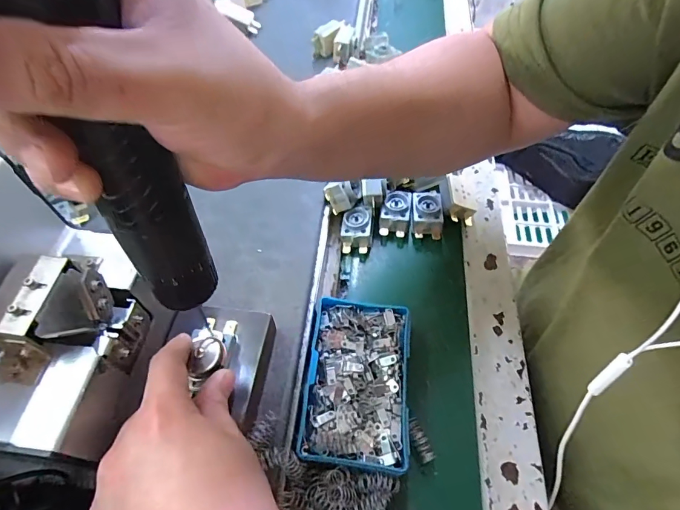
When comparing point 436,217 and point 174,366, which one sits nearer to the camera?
point 174,366

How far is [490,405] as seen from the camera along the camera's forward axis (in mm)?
293

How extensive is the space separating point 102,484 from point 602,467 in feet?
0.942

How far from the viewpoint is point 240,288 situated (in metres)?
0.311

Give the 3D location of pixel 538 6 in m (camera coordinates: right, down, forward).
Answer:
(0.122, -0.153, 0.254)

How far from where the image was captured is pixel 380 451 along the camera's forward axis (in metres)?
0.261

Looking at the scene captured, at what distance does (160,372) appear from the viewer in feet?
0.642

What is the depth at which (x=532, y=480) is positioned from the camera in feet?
0.875

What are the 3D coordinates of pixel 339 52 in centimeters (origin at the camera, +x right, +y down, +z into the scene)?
(-0.2, -23.3, 46.5)

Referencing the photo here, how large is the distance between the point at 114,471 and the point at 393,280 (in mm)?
254

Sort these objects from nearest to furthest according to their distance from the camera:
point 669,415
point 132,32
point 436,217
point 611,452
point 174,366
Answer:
point 132,32 < point 174,366 < point 669,415 < point 611,452 < point 436,217

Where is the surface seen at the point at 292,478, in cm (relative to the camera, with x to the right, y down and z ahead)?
(-3.0, 13.8, 24.7)

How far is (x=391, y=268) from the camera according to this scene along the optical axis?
36.8 centimetres

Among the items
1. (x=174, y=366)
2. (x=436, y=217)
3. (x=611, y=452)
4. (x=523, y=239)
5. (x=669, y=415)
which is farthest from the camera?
(x=523, y=239)

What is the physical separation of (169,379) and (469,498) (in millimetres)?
233

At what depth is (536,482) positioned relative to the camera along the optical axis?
26.6 cm

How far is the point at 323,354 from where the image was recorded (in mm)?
299

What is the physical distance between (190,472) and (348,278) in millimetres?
232

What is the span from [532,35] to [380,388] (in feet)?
0.819

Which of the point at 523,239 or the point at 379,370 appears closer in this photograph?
the point at 379,370

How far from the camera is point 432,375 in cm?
33.2

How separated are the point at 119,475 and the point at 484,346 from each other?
0.256 m

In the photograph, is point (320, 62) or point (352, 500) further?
point (320, 62)
